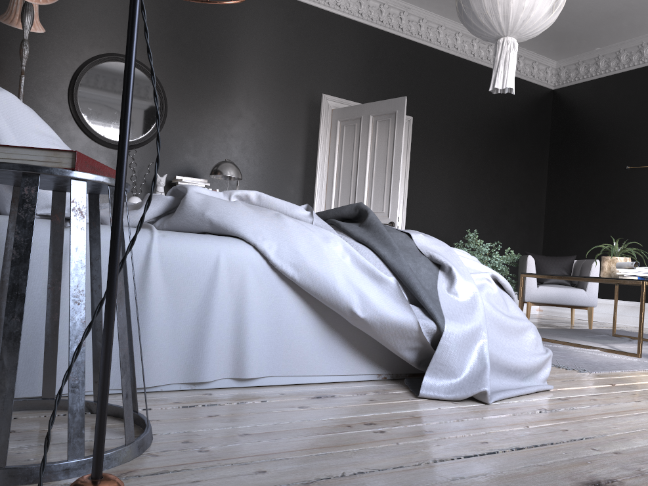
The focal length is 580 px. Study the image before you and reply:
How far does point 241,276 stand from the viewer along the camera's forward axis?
7.33 feet

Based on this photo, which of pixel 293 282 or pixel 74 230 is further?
pixel 293 282

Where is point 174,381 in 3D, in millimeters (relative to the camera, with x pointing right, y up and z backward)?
(-541, -502, -2097)

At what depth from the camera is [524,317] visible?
2.80 meters

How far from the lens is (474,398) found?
235 centimetres

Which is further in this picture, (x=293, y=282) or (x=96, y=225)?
(x=293, y=282)

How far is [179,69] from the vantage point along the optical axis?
19.8 feet

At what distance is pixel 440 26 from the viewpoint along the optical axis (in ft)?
25.8

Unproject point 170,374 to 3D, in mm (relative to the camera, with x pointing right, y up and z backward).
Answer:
(-553, -474, -2090)

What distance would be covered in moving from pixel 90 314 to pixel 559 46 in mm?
8335

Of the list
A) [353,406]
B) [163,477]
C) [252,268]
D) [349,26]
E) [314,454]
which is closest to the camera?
[163,477]

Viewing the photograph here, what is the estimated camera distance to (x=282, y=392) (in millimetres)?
2219

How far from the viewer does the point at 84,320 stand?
1318mm

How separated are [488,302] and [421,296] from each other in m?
0.39

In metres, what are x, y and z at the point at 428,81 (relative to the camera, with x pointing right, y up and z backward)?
(1.39, 2.16, -7.82)

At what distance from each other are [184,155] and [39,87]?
4.73ft

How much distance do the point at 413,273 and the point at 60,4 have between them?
4.73m

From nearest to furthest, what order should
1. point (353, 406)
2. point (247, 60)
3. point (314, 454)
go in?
point (314, 454) → point (353, 406) → point (247, 60)

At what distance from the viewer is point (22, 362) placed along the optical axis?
1.84 metres

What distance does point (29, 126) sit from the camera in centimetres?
204

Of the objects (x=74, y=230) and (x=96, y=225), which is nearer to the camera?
(x=74, y=230)

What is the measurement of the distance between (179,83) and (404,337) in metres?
4.58

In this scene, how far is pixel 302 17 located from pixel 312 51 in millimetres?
390
